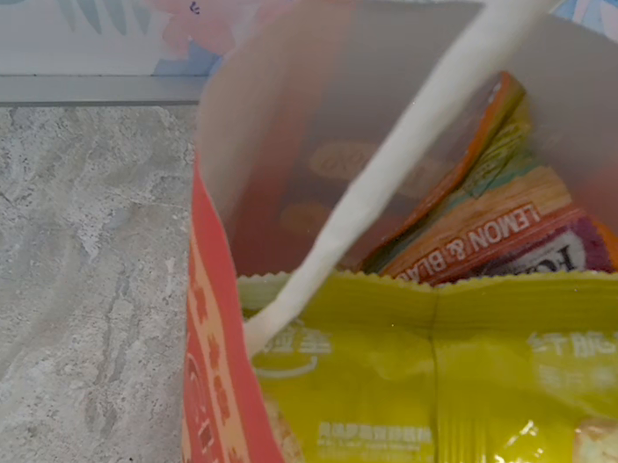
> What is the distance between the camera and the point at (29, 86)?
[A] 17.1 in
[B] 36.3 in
A
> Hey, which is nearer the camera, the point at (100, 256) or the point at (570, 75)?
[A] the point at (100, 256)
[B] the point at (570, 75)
B
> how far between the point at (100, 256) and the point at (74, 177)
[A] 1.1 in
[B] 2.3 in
B
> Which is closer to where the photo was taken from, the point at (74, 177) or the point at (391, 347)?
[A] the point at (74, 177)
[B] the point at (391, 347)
B
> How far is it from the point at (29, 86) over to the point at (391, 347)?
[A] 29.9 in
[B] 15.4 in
B
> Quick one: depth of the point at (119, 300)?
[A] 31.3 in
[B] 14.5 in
B
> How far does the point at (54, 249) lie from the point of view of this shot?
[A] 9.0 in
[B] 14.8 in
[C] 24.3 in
B
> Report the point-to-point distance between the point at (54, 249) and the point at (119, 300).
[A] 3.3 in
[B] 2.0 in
B
